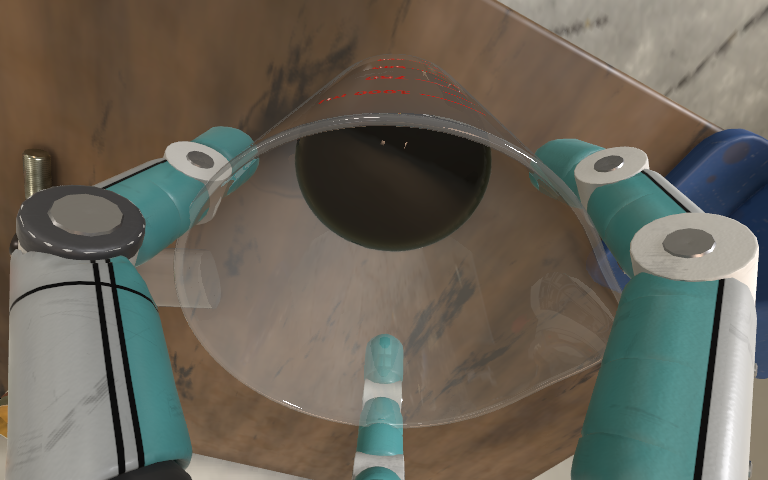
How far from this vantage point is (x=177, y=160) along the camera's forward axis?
3.53 inches

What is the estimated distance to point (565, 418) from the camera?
0.416 metres

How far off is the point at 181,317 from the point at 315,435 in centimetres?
23.9

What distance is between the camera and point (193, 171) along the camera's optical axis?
0.090 meters

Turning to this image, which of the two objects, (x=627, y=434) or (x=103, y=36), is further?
(x=103, y=36)

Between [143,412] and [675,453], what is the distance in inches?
2.71

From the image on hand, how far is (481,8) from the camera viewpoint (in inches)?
7.47

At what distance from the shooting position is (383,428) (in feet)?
0.449

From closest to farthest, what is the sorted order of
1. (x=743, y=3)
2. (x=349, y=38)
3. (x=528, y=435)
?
(x=349, y=38) < (x=528, y=435) < (x=743, y=3)

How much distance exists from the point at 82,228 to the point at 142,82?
0.205 meters

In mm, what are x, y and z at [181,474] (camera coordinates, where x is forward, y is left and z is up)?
(49, 28, -32)

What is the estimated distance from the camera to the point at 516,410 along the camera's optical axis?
1.347ft

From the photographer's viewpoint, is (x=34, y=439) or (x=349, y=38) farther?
(x=349, y=38)

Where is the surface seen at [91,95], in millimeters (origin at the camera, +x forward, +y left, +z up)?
(224, 182, 90)

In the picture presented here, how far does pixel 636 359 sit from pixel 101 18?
280mm

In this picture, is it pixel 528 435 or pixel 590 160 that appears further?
pixel 528 435

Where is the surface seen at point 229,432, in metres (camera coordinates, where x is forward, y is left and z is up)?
(0.467, 0.200, -0.249)

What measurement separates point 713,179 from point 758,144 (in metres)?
0.027

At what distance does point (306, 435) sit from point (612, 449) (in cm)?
49.0

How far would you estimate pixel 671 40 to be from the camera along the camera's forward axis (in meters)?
0.950

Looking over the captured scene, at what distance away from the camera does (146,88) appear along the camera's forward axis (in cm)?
22.0

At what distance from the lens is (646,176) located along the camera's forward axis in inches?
3.26

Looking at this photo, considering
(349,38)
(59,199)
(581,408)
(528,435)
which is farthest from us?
(528,435)
